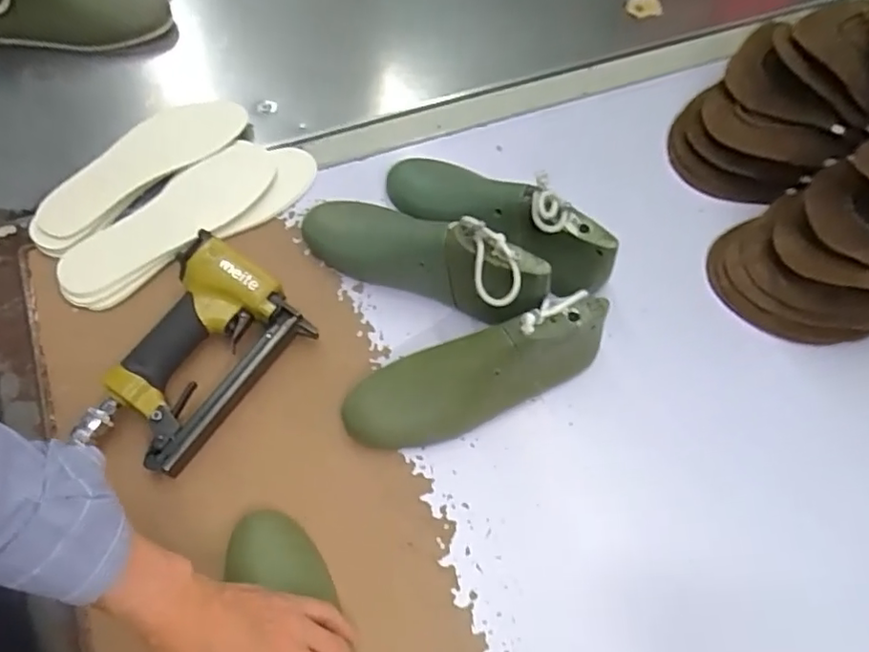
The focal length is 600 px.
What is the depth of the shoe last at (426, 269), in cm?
55.7
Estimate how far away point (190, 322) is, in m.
0.506
